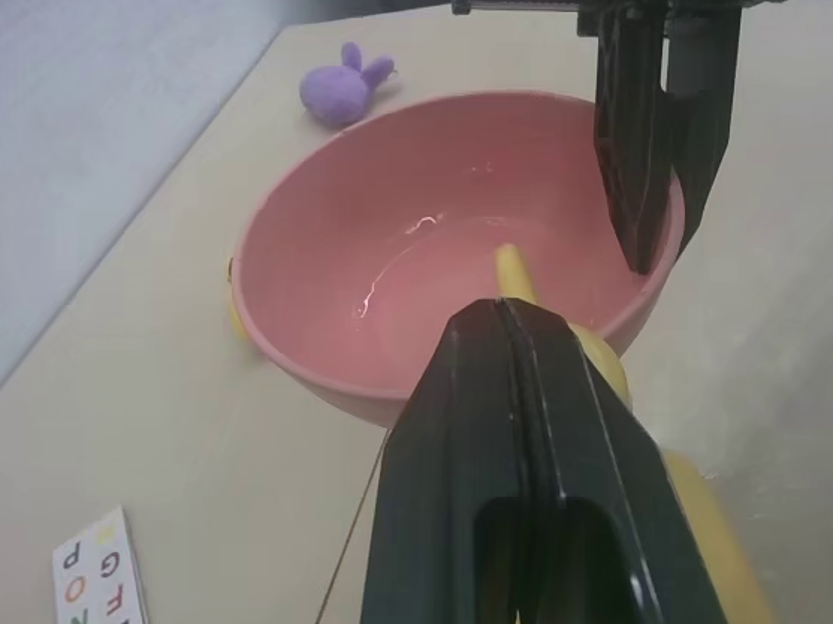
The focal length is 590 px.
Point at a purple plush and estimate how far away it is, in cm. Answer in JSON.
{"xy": [334, 93], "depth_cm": 57.0}
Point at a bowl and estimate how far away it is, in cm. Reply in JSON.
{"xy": [374, 240], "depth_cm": 22.9}
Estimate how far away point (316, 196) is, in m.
0.213
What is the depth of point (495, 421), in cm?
6.4
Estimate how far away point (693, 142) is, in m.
0.156
